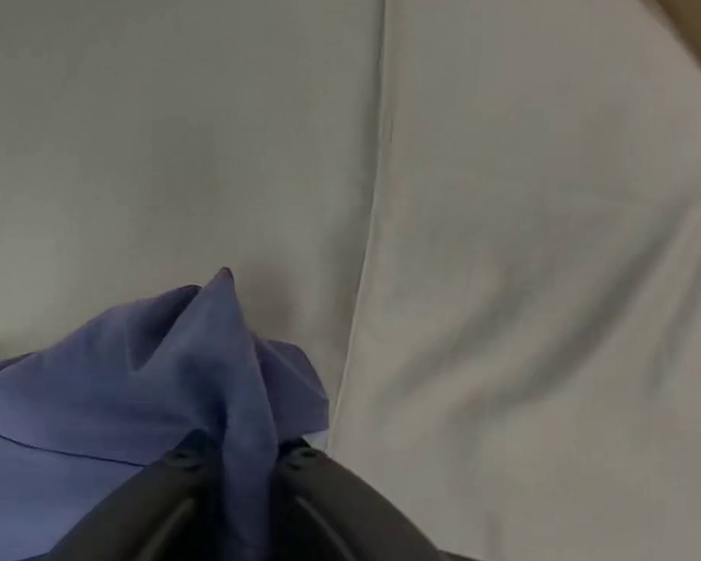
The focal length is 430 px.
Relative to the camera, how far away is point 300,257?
0.689 feet

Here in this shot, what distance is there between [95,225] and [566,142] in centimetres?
28.8

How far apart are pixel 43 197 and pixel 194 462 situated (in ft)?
0.711

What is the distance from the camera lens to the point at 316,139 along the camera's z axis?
0.235 metres

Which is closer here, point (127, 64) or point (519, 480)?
point (519, 480)

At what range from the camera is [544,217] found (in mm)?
228

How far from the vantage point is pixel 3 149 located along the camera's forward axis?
225mm

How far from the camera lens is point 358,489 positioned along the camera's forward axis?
0.275 ft

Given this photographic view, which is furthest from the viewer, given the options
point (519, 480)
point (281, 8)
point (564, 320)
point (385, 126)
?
point (281, 8)

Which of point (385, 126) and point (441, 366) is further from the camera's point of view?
point (385, 126)

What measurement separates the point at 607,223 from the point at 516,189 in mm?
62

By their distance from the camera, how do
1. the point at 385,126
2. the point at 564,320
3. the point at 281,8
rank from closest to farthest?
1. the point at 564,320
2. the point at 385,126
3. the point at 281,8

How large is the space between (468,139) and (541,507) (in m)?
0.196

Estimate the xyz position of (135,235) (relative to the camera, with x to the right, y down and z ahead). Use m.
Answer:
(-0.113, -0.024, 0.208)

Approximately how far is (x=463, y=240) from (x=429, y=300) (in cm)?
3.7

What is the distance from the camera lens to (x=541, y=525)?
0.571 feet

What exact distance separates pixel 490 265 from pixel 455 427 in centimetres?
8.0

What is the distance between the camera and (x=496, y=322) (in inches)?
8.08

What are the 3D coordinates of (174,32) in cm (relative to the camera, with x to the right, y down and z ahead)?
(-12.2, -18.6, 26.8)

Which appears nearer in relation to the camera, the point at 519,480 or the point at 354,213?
the point at 519,480

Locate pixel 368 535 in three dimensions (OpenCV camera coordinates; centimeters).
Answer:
(0.5, 4.4, 6.9)

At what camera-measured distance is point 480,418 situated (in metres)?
0.189

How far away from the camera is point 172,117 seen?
23.7 centimetres
